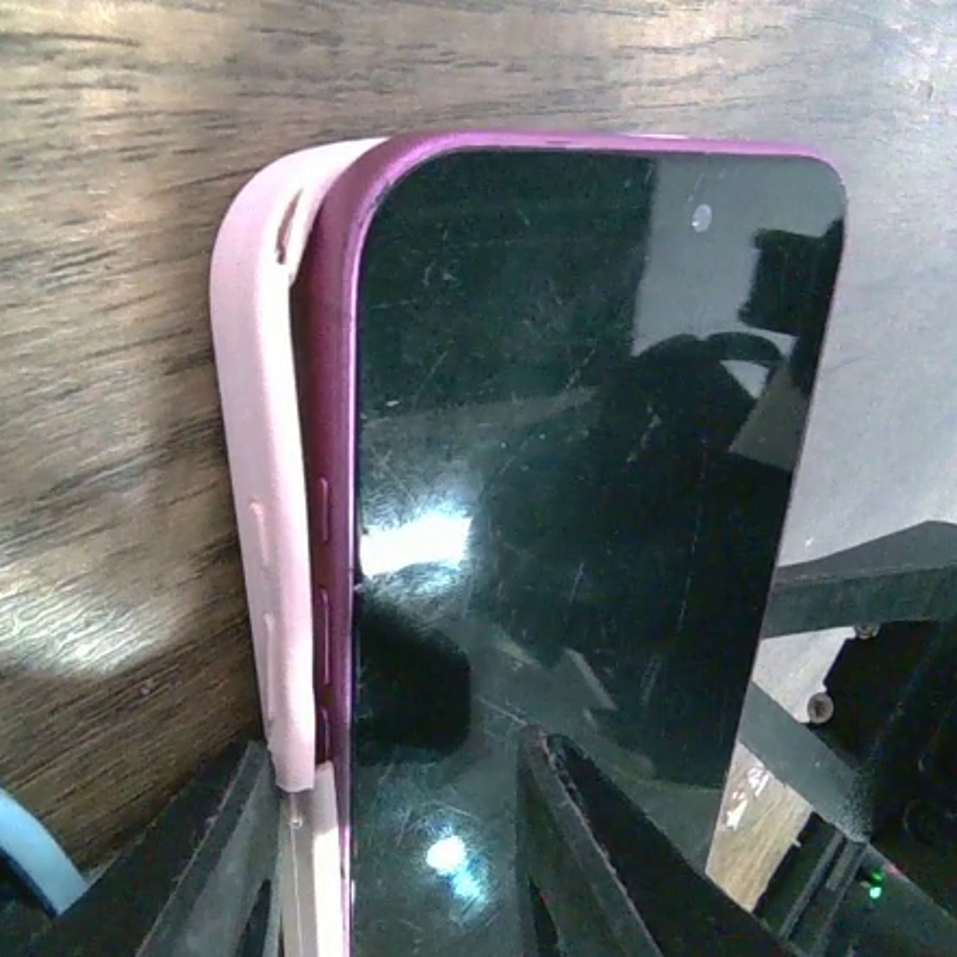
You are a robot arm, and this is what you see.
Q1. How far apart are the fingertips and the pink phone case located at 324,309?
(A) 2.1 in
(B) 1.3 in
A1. A

